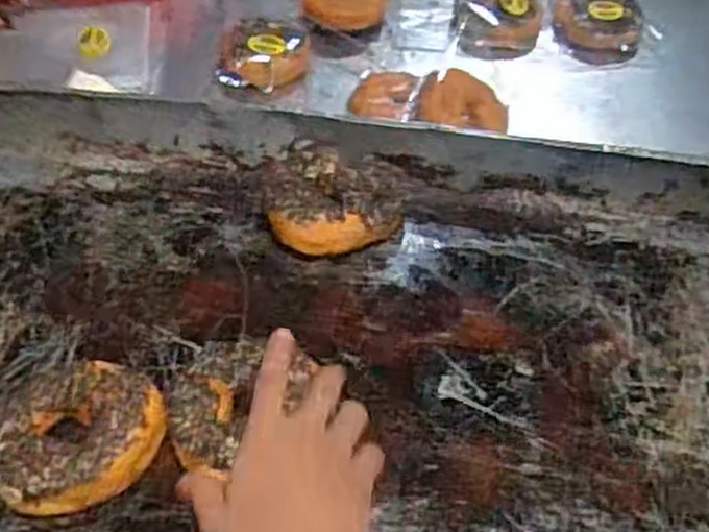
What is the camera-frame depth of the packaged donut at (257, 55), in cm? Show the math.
Edge pixels: (219, 55), (310, 55)
Physical size across the view: about 9.9 cm
Size in pixels = 310 - 219 = 91 px
Focal length: about 830 px
Depth = focal length * physical size / size in pixels = 830 * 9.9 / 91 = 90.3 cm
